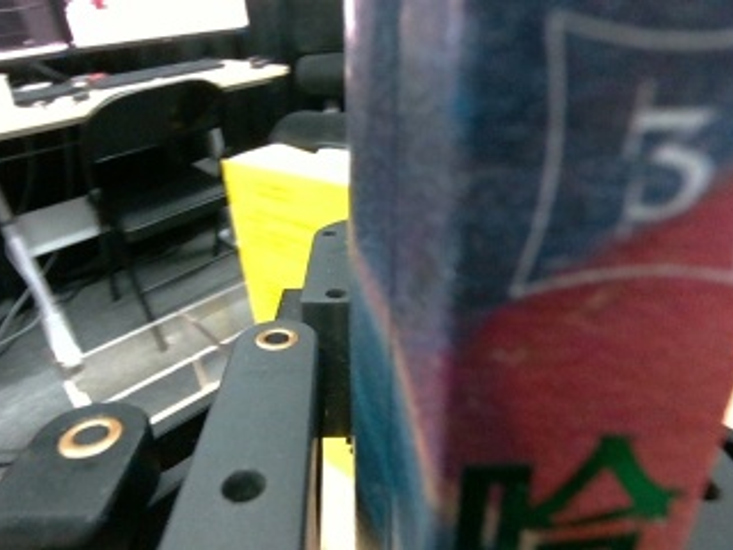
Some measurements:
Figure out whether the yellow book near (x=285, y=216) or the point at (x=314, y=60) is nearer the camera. Pretty sure it's the yellow book near (x=285, y=216).
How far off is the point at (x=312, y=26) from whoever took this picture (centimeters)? The point at (x=312, y=26) sits about 207.5 centimeters away.
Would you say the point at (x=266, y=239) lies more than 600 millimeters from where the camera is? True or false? False
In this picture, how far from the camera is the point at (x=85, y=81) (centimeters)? That's 150.1 centimeters.
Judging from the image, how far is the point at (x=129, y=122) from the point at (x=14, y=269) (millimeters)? About 853 millimeters, straight-line.
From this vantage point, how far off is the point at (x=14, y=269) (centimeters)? I'd say 175.8 centimeters.
